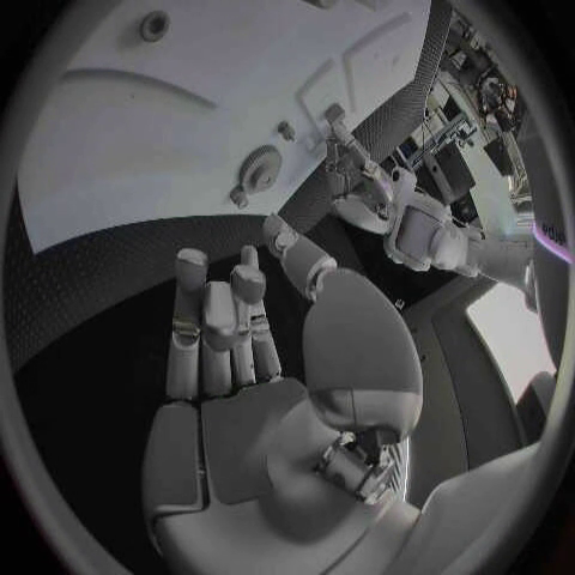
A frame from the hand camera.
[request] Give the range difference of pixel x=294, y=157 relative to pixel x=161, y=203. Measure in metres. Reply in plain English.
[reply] The gap is 0.090 m.
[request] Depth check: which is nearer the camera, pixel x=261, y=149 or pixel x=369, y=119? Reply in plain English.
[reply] Closer: pixel x=261, y=149
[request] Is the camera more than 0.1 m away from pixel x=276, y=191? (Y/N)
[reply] Y.
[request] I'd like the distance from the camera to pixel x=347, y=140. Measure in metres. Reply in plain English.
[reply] It's 0.171 m away.
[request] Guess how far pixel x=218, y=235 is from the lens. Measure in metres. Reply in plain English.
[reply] Maybe 0.270 m.
